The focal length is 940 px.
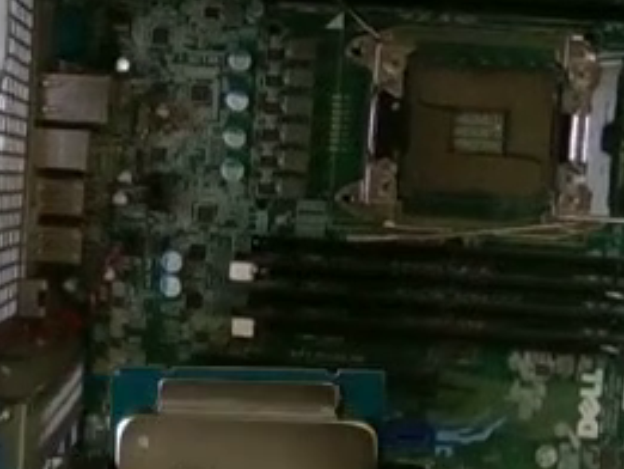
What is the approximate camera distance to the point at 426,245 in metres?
0.368

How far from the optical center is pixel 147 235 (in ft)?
1.176

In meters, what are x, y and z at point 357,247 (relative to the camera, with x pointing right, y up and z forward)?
(0.016, -0.005, 0.366)

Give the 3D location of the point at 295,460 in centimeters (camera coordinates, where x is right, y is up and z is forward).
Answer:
(-0.3, -3.3, 13.7)

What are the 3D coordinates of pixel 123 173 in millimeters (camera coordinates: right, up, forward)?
(-73, 23, 356)

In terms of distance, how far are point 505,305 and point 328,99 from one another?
0.103 m

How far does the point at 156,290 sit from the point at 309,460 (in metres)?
0.231

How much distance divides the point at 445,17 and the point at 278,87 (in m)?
0.068

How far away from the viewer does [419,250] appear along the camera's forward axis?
0.368 metres

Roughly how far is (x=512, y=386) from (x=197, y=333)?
0.122m

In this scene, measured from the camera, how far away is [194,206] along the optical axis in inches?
14.17

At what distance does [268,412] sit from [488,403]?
0.248 m

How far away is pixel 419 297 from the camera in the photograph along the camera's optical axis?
369 millimetres

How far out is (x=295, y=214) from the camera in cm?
36.5

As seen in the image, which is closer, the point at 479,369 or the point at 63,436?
the point at 63,436

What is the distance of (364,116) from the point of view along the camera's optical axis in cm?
36.5

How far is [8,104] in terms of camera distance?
26.9 cm

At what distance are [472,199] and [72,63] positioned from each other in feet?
0.526

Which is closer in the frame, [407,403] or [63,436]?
[63,436]

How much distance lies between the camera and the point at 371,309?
367 mm

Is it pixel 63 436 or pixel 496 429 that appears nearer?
pixel 63 436
